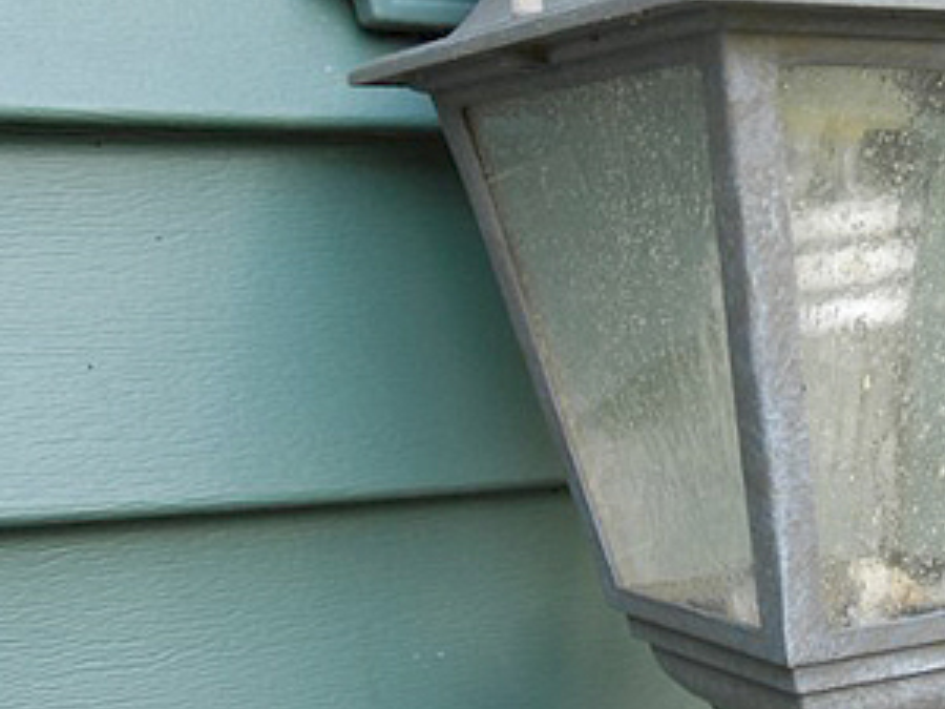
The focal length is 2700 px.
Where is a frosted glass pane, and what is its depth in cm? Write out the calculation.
Pixel: (628, 319)
Opposite edges: (578, 86), (697, 609)
Size in pixels = sqrt((697 - 578)^2 + (609 - 86)^2) = 536 px
Actual size ≈ 11.6 cm
Depth = focal length * actual size / size in pixels = 2700 * 11.6 / 536 = 58.4 cm
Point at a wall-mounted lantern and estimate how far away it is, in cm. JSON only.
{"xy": [817, 89], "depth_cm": 54.0}
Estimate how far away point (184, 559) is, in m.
0.669
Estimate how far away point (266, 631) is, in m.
0.678
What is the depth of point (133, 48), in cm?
66.5
